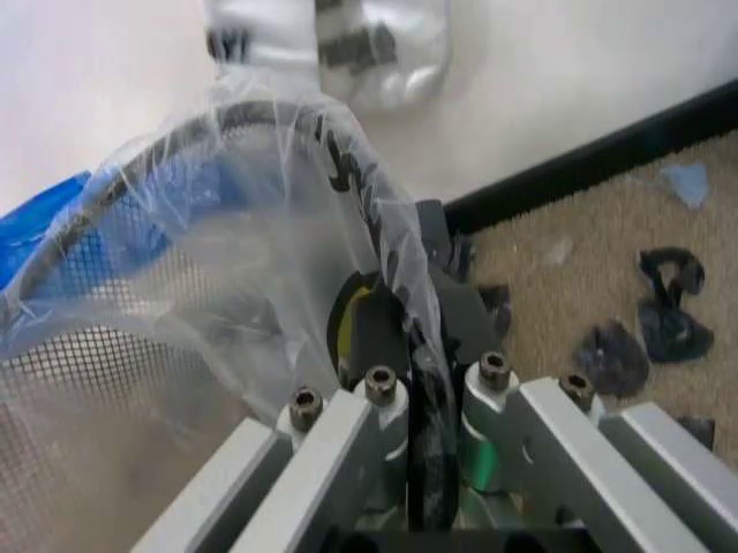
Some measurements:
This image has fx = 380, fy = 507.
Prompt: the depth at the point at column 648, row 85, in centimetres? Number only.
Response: 39.7

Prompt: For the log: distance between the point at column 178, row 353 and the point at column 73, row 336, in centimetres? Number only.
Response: 4.9

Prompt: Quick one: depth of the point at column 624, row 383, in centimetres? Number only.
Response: 35.1

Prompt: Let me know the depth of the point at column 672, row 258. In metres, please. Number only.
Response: 0.385

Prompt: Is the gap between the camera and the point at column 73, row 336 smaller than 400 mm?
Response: Yes.

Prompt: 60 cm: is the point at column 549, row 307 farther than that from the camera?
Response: No.

